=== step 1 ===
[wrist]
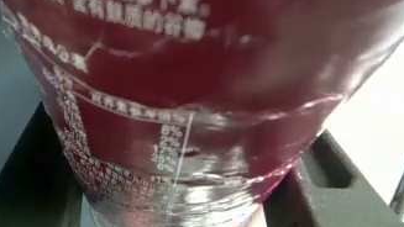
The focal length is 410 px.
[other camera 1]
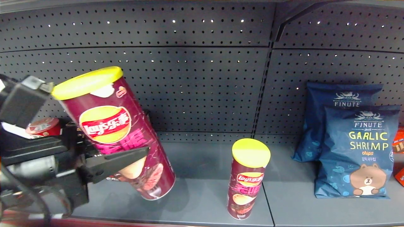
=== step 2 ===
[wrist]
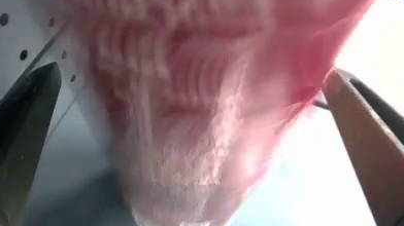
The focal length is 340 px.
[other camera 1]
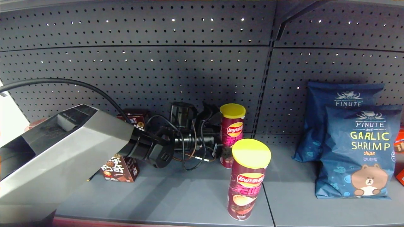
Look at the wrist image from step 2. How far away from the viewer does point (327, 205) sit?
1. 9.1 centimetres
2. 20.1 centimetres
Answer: 2. 20.1 centimetres
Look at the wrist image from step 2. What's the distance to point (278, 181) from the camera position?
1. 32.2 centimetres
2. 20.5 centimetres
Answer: 2. 20.5 centimetres
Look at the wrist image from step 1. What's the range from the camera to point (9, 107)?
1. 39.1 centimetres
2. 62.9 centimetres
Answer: 1. 39.1 centimetres
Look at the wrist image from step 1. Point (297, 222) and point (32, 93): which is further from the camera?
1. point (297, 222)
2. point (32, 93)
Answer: 2. point (32, 93)
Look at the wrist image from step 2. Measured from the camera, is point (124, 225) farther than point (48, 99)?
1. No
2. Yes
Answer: 2. Yes
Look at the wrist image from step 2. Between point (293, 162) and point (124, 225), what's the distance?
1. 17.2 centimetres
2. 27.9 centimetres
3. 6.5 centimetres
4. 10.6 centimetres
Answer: 4. 10.6 centimetres
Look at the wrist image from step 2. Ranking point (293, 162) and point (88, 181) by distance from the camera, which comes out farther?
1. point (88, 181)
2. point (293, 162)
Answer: 2. point (293, 162)
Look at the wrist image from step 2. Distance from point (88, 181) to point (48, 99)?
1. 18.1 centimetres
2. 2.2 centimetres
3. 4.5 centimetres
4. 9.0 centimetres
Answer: 4. 9.0 centimetres
